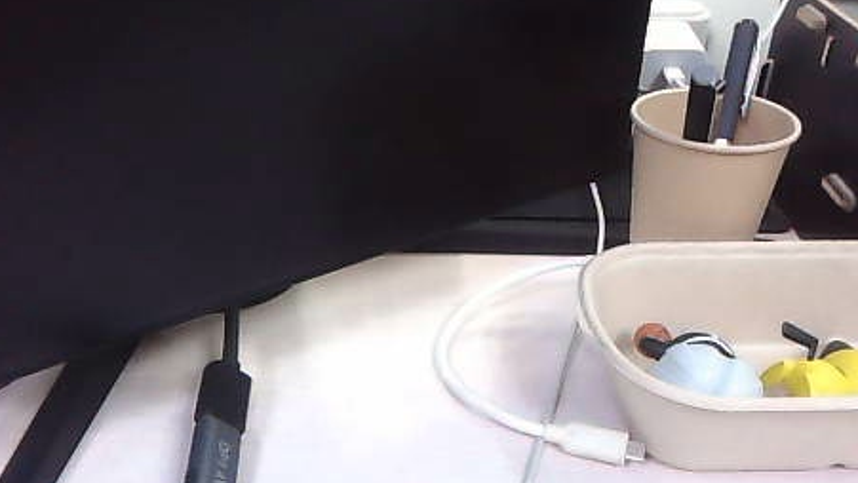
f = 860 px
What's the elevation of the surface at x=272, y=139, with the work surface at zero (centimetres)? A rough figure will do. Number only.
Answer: 11
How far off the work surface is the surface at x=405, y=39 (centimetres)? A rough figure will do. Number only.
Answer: 14
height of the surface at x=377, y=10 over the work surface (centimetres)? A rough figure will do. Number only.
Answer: 16
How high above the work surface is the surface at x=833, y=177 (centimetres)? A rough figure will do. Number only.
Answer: 5
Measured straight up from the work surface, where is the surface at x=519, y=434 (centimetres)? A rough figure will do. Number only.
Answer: 0
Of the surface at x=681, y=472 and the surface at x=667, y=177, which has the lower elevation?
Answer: surface at x=681, y=472
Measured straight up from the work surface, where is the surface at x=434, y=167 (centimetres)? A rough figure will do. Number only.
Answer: 8
